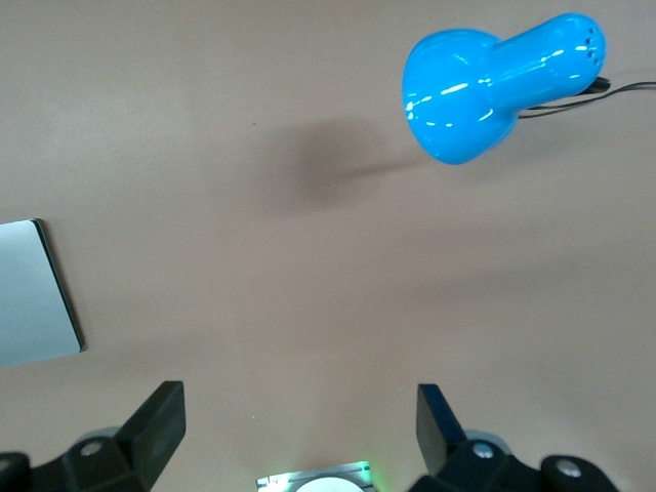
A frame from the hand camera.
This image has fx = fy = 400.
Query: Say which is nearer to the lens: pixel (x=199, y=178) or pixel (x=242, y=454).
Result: Pixel (x=199, y=178)
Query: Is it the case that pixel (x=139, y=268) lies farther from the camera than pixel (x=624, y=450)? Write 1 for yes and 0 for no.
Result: 0
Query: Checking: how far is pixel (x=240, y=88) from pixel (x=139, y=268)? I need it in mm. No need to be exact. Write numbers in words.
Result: Three hundred two millimetres
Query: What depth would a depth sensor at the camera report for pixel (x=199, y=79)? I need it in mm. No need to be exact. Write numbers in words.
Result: Five hundred forty-three millimetres
